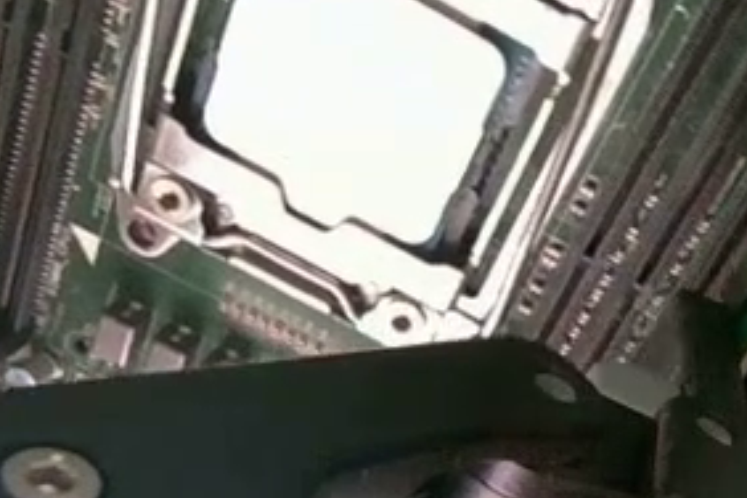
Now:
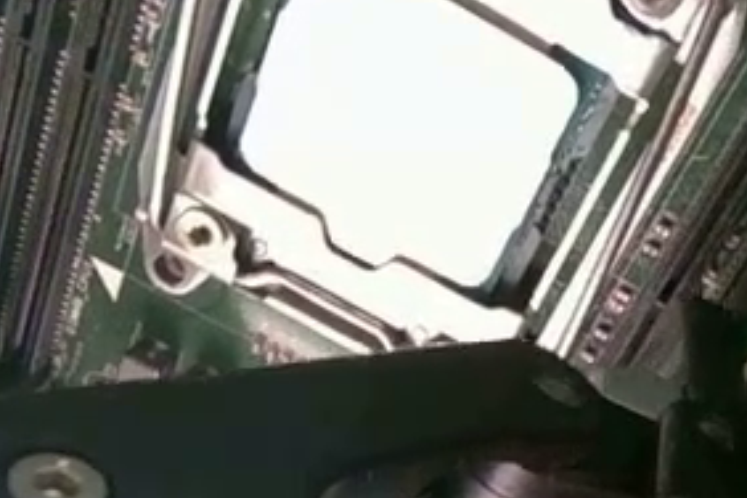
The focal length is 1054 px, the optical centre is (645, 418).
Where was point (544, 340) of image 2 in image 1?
[484, 295]
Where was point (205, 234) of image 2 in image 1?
[174, 200]
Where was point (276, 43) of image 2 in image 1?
[234, 24]
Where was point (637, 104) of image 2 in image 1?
[559, 77]
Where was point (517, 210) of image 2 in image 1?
[455, 175]
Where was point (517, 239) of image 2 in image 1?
[456, 201]
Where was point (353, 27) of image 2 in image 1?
[303, 9]
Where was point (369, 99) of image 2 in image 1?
[319, 74]
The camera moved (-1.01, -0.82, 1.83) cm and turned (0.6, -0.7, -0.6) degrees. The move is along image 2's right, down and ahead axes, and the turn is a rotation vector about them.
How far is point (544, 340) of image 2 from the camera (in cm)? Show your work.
Same point in image 1: (484, 295)
Lens distortion: small
Without the rotation = (484, 295) rotated by (-0.6, 0.7, 0.6) degrees = (499, 305)
Shift in x = 499 - 544 = -45 px
Pixels from centre = 499 - 645 = -146 px
Depth = (focal length * move right - pixels from centre * move ahead) / shift = (1054 * (-1.01) - (-146) * 1.83) / (-45) = (-1064.54 - (-267.18)) / (-45) = -797.36 / (-45) = 17.7 cm
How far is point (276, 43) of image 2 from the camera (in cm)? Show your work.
Same point in image 1: (234, 24)
Lens distortion: small
Without the rotation = (234, 24) rotated by (-0.6, 0.7, 0.6) degrees = (254, 34)
Shift in x = 254 - 276 = -22 px
Pixels from centre = 254 - 645 = -391 px
Depth = (focal length * move right - pixels from centre * move ahead) / shift = (1054 * (-1.01) - (-391) * 1.83) / (-22) = (-1064.54 - (-715.53)) / (-22) = -349.01 / (-22) = 15.9 cm
